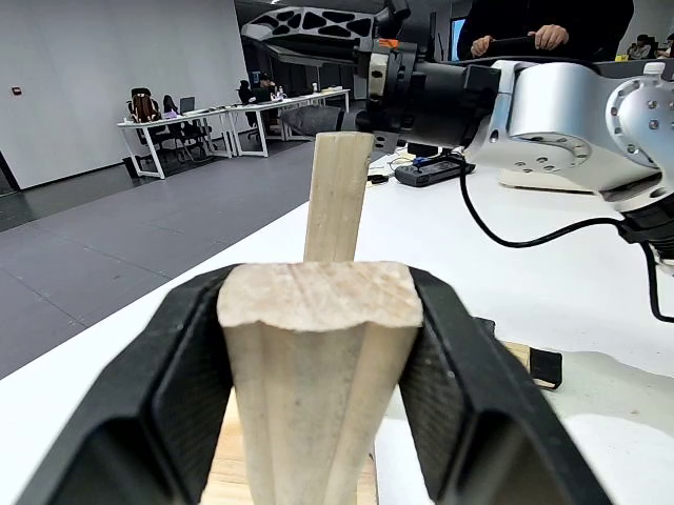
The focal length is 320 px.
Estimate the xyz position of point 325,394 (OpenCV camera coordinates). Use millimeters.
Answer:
(-1, 30, 73)

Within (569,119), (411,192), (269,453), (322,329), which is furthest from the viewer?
(411,192)

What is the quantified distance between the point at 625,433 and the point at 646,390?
5.6 cm

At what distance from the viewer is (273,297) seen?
0.069 m

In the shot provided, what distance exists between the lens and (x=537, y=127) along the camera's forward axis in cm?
19.2

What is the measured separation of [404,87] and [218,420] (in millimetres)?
205

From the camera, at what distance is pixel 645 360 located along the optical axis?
0.297 meters

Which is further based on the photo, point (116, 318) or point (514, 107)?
point (116, 318)

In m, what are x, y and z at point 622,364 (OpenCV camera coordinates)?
(0.271, 0.095, 0.296)

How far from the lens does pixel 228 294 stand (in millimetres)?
69

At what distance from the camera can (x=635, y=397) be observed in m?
0.267

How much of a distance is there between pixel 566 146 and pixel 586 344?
0.229 metres

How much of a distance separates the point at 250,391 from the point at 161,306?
0.092 feet

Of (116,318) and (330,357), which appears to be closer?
(330,357)

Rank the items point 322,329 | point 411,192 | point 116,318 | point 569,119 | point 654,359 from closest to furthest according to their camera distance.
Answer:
1. point 322,329
2. point 569,119
3. point 654,359
4. point 116,318
5. point 411,192

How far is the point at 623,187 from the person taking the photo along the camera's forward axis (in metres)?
0.218

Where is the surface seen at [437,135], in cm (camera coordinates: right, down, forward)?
(7.0, -8.5, 21.2)

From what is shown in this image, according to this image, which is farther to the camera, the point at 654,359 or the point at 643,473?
the point at 654,359

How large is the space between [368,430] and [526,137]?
20.0 centimetres

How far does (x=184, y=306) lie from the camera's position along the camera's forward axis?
6.4 centimetres

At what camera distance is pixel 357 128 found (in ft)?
0.695

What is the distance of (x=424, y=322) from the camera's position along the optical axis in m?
0.064

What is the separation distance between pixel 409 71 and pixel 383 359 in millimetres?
193
